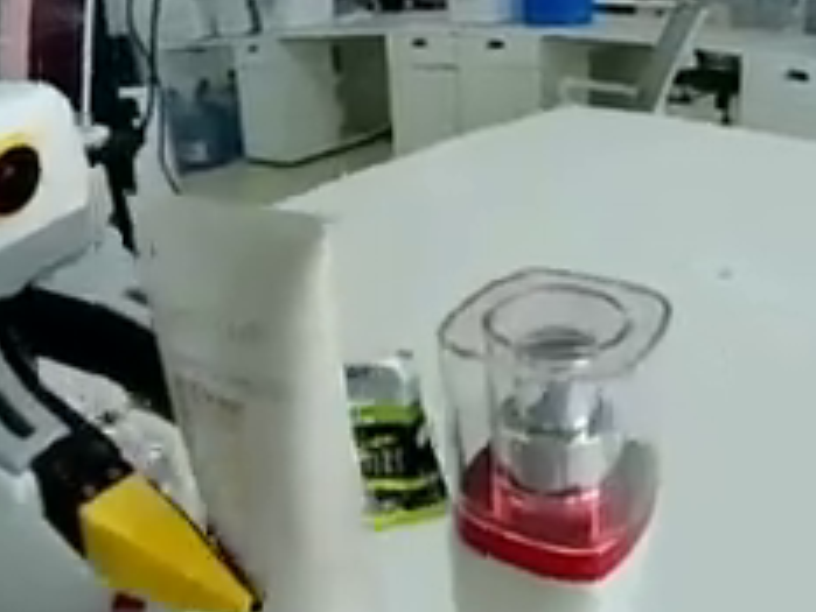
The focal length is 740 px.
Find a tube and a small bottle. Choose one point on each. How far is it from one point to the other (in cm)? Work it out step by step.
Tube: pixel (232, 271), depth ~ 14.8 cm
Small bottle: pixel (544, 354), depth ~ 13.5 cm
Offset in the image plane ~ 6.7 cm
Depth offset = 14.8 - 13.5 = 1.3 cm
Straight-line distance = sqrt(offset in the image plane**2 + depth offset**2) = sqrt(6.7**2 + 1.3**2) = 6.8 cm
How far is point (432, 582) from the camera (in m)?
0.301
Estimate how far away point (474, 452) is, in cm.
15.6
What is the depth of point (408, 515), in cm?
33.6
